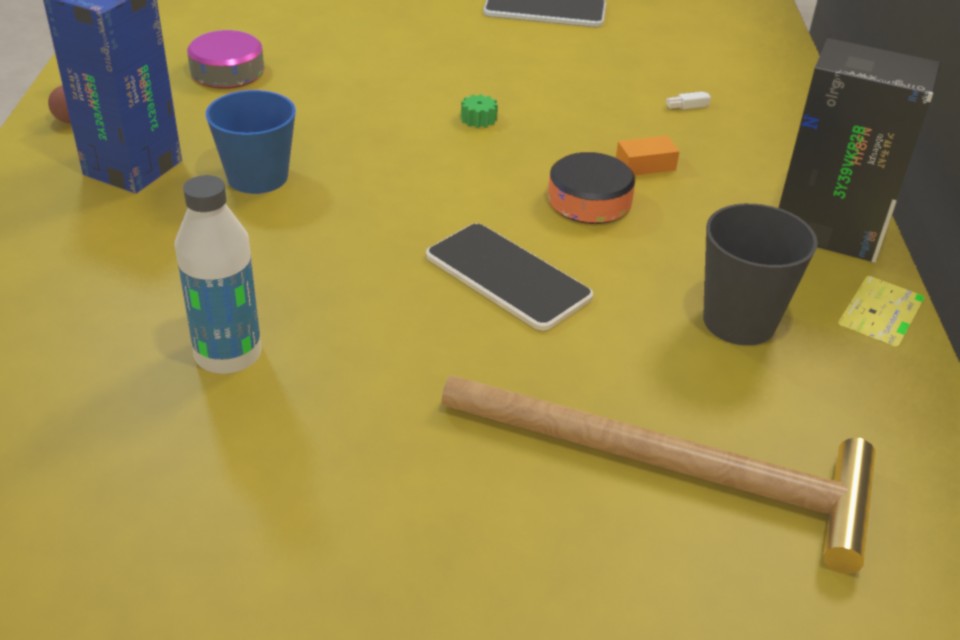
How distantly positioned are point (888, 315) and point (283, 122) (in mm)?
607

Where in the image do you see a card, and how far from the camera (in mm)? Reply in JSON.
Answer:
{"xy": [881, 311], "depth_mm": 982}

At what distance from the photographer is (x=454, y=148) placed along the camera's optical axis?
116.8cm

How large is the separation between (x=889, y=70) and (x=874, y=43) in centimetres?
44.3

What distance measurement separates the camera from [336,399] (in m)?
0.87

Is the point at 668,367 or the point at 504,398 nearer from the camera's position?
the point at 504,398

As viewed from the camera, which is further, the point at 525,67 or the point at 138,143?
the point at 525,67

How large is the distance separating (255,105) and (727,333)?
51.9cm

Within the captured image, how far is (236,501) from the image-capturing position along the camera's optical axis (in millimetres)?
786

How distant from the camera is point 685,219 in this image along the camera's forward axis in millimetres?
1083

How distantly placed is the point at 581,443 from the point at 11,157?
2.227ft

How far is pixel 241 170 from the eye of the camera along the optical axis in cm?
106.4

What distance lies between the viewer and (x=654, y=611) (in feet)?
2.39

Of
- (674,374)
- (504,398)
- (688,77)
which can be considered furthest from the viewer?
(688,77)

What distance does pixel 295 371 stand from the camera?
89.3 cm

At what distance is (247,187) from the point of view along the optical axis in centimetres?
108.1

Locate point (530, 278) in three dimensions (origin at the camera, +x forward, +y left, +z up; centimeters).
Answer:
(98.7, -4.6, 3.7)

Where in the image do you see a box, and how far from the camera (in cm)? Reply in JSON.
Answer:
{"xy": [856, 144], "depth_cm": 97.8}

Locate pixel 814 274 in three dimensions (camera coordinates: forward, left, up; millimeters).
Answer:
(1022, -313, 43)
